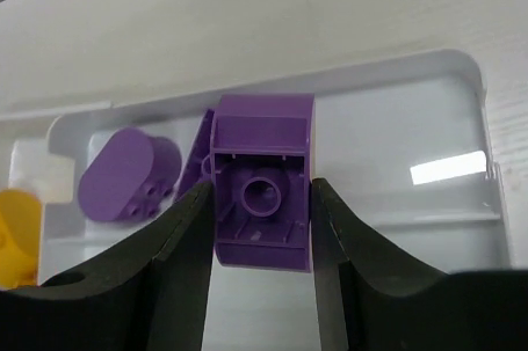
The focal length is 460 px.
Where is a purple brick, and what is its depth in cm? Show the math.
Position in the image: (134, 173)
Edges: (100, 220), (159, 137)
Apparent span = √((159 - 100)² + (220 - 137)²) = 102 px
True span ≈ 6.0 cm
Depth = focal length × true span / apparent span = 460 × 6.0 / 102 = 27.1 cm
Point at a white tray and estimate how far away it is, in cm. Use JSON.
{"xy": [399, 115], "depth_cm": 25.3}
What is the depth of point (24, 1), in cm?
39.0
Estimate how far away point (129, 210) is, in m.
0.270
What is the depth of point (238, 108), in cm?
14.7
